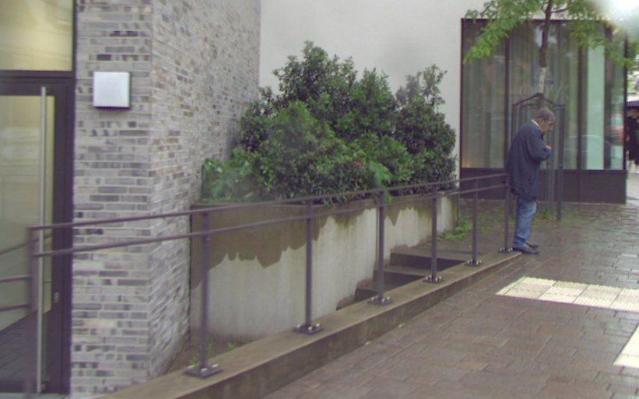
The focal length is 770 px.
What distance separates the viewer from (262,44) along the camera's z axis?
14.0m

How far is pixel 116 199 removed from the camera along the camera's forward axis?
6102 mm

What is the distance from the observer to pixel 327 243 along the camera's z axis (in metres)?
7.89

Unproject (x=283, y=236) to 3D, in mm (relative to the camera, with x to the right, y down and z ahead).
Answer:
(-358, 346, 7726)

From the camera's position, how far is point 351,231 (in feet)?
26.9

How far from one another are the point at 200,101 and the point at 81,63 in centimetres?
211

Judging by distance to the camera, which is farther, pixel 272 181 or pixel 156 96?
pixel 272 181

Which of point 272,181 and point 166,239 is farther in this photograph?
point 272,181

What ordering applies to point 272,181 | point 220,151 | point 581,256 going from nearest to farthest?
1. point 272,181
2. point 581,256
3. point 220,151

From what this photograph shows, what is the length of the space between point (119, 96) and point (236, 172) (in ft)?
9.05

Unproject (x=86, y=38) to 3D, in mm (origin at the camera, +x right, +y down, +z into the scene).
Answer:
(-1831, -1218, 5994)

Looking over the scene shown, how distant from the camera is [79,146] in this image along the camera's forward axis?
607 centimetres

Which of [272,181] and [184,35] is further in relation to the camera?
[272,181]

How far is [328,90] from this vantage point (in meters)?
10.5

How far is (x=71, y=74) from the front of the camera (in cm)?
616

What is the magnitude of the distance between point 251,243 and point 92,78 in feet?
7.97

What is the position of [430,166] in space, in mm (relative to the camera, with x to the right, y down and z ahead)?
(1363, -394, 9560)

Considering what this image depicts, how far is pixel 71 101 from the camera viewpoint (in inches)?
243

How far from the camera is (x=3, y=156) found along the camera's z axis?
787 cm

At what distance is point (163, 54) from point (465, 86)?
9.15m

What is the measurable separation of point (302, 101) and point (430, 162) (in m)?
1.77

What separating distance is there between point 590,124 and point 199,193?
8.94 meters

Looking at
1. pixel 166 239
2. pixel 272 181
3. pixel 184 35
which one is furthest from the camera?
pixel 272 181
